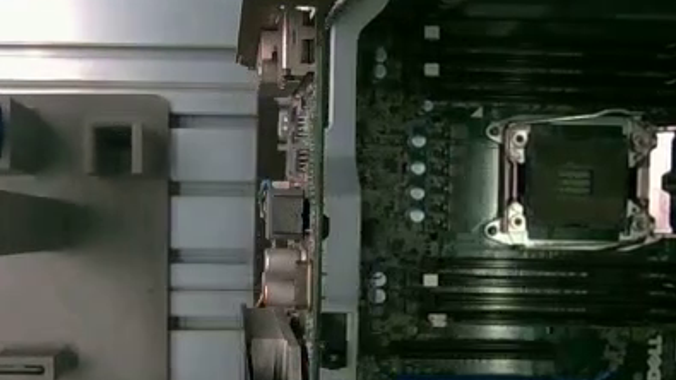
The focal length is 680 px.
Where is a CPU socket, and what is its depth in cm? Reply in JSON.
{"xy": [575, 172], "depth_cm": 38.0}
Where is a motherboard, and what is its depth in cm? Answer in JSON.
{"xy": [575, 341], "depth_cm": 38.2}
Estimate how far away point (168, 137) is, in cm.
39.8
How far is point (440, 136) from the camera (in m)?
0.381
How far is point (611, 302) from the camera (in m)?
0.380
